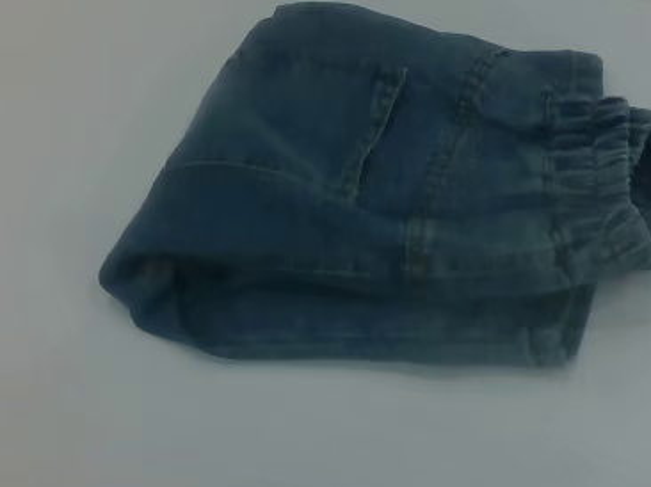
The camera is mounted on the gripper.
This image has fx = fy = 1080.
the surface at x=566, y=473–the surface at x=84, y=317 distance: 24.9 cm
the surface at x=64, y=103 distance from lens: 67.1 cm
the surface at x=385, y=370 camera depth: 51.4 cm
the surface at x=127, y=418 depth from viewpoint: 50.4 cm
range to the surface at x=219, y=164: 56.8 cm
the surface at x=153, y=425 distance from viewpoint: 50.0 cm
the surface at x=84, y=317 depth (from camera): 54.8 cm
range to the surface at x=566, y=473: 47.9 cm
